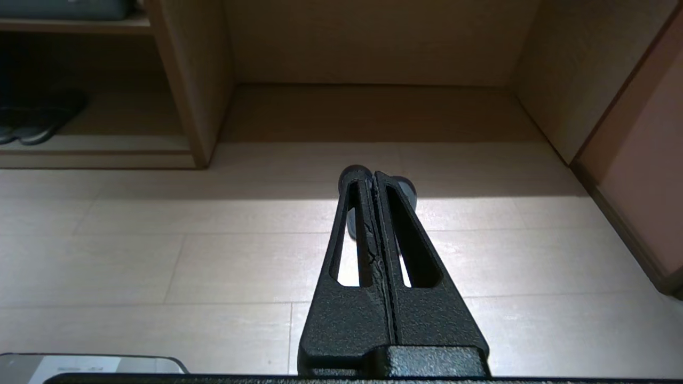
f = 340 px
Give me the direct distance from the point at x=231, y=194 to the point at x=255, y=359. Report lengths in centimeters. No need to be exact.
47
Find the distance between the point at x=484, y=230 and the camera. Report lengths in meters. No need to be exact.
0.94
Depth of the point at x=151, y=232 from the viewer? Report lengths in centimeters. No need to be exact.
89
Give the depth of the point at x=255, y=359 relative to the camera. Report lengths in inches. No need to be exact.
27
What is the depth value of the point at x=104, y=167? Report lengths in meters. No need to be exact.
1.04
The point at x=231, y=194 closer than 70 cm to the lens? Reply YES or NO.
NO.
